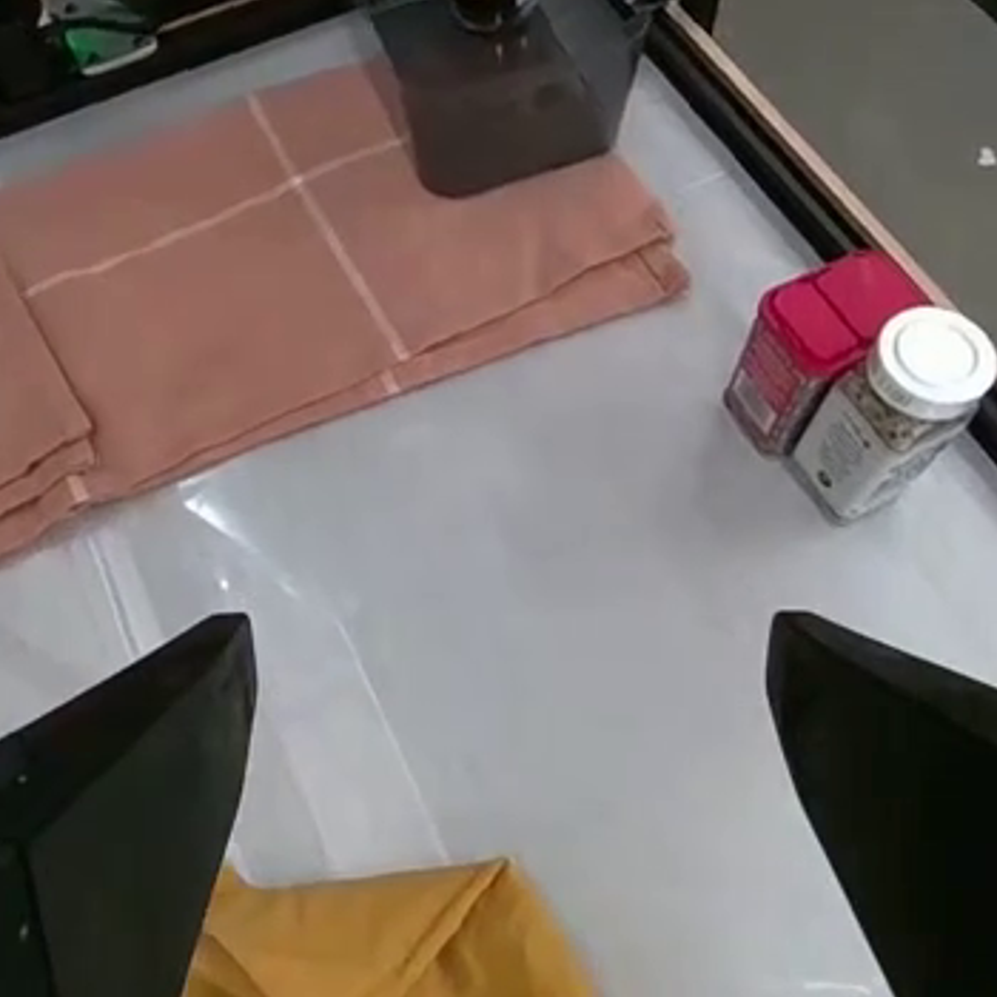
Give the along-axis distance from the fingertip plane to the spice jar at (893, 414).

25.9 cm

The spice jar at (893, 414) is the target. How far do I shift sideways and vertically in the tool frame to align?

Right by 17.1 cm, then down by 4.3 cm

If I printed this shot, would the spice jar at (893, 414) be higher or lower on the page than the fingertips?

Higher

